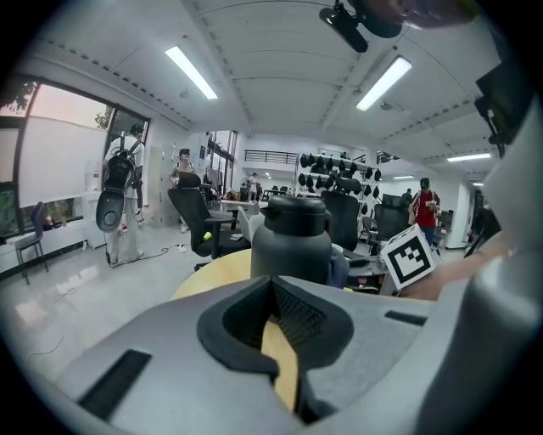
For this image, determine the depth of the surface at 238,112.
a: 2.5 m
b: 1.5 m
a: 2.5 m
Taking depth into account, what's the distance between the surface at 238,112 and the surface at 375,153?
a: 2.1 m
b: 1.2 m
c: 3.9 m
c: 3.9 m
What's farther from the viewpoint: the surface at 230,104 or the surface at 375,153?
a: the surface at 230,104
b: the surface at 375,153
b: the surface at 375,153
